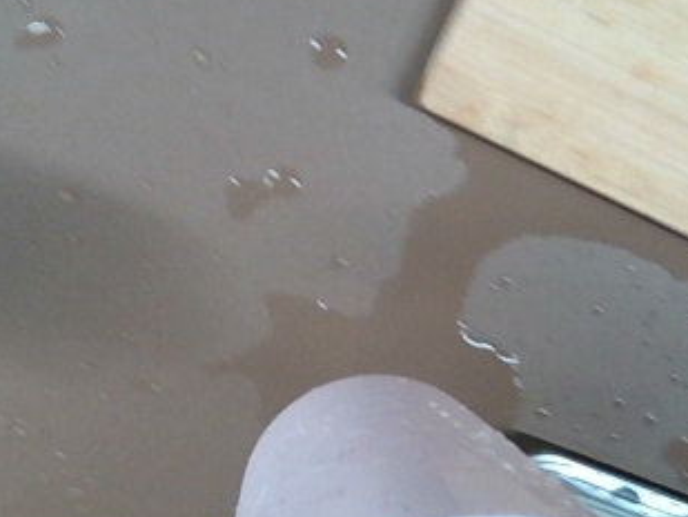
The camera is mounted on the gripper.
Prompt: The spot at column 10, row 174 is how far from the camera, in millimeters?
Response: 328

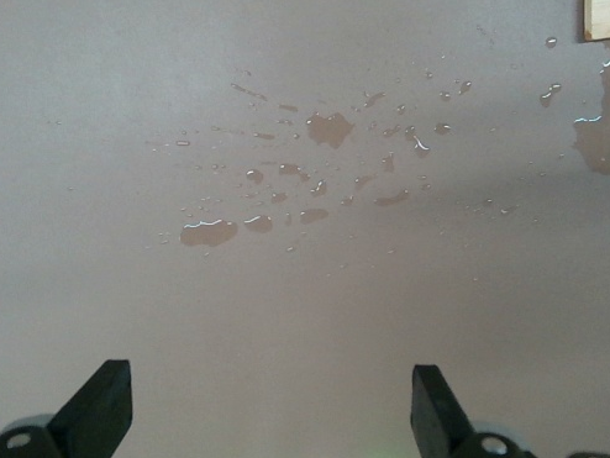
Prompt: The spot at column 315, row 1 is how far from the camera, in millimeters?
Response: 526

